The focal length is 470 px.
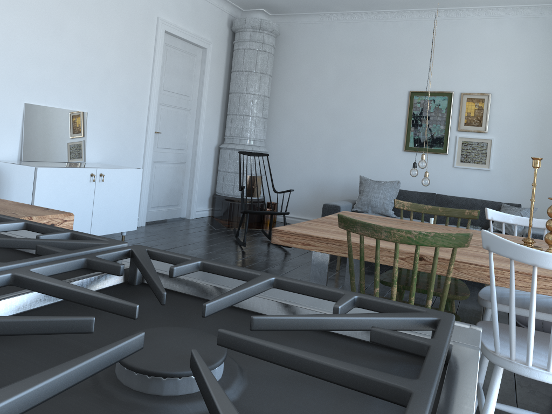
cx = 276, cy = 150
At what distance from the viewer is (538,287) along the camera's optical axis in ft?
5.07

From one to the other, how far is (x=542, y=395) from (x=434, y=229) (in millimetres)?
905

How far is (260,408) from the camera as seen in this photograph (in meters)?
0.28

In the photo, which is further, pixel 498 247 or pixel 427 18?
pixel 427 18

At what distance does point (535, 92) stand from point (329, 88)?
103 inches

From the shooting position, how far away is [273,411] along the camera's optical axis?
11.0 inches

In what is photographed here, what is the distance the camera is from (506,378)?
7.94ft

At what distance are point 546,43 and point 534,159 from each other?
174 inches

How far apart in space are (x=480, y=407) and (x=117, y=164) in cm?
436

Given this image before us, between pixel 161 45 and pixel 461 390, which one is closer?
pixel 461 390

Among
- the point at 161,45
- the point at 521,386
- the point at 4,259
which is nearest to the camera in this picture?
the point at 4,259

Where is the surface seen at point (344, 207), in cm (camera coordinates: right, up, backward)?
(82, -69, -569)

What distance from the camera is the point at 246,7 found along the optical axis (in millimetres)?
6955

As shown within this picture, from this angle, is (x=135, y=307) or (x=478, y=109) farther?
(x=478, y=109)

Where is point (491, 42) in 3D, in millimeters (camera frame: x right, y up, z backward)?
(2728, 1359, -5997)

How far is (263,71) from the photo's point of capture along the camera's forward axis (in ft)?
22.4

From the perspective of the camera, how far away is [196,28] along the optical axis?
6288 millimetres

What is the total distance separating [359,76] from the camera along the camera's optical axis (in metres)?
6.70

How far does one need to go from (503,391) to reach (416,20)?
511 cm

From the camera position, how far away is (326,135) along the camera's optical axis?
270 inches

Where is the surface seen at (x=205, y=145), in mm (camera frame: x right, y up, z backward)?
(-998, 73, -6731)

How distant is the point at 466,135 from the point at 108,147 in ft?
14.3

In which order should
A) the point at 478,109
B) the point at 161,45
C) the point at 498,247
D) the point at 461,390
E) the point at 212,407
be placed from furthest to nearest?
the point at 478,109
the point at 161,45
the point at 498,247
the point at 461,390
the point at 212,407
